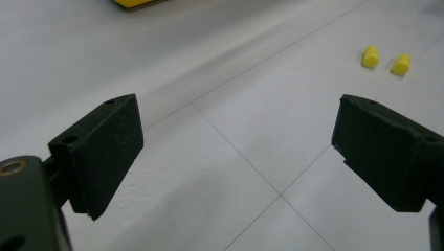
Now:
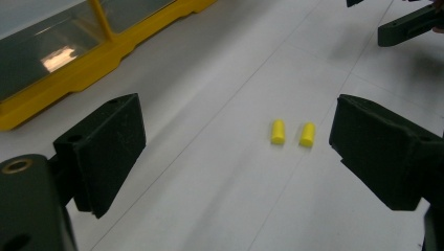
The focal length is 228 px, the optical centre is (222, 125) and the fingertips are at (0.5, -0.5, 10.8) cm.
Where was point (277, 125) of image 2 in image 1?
[370, 48]
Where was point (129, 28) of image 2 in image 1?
out of view
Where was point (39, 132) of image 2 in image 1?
[154, 17]
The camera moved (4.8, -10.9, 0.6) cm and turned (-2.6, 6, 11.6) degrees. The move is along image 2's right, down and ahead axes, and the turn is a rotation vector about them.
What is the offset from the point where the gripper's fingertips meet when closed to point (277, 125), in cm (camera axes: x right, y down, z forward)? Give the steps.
Same point in image 1: (370, 48)
Lens distortion: small
Corrected for the turn = (370, 48) rotated by (2.6, -6, -11.6) degrees = (322, 16)
Disparity in y = 16 − 125 = -109 px
Pixels from centre = 16 − 125 = -109 px
Depth = (focal length × move down − pixels from centre × move ahead) / disparity = (228 × (-10.9) − (-109) × 0.6) / (-109) = (-2485.2 − (-65.4)) / (-109) = -2419.8 / (-109) = 22.2 cm
Right of the camera = (x − centre x) × depth / focal length = (277 − 222) × 22.2 / 228 = 5.4 cm
Down from the camera = (y − centre y) × depth / focal length = (125 − 125) × 22.2 / 228 = 0.0 cm
Offset = (right, down, depth) − fingertips = (5.4, 0.0, 22.2) − (0.5, -0.5, 10.8) = (4.9, 0.5, 11.4) cm
Between the fingers? no
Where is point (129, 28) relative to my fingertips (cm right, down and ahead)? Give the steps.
Same point in image 1: out of view, so can't triangulate
Estimated depth ≈ 26.0 cm
Right of the camera ≈ -10.7 cm
Down from the camera ≈ -11.2 cm
Offset = (right, down, depth) − fingertips = (-10.7, -11.2, 26.0) − (0.5, -0.5, 10.8) = (-11.2, -10.7, 15.2) cm
Between the fingers? no
